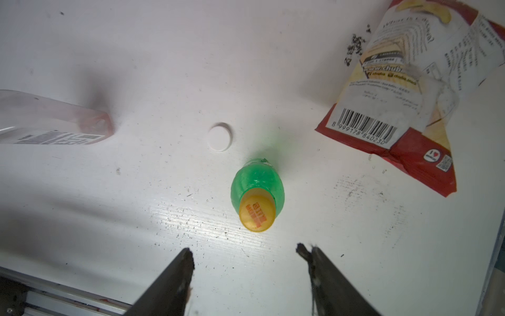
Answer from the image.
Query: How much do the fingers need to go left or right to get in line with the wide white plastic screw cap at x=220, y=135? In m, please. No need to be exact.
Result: 0.05 m left
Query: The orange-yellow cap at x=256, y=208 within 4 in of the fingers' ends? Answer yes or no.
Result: yes
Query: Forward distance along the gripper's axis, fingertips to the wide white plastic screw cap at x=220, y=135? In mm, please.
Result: about 209 mm
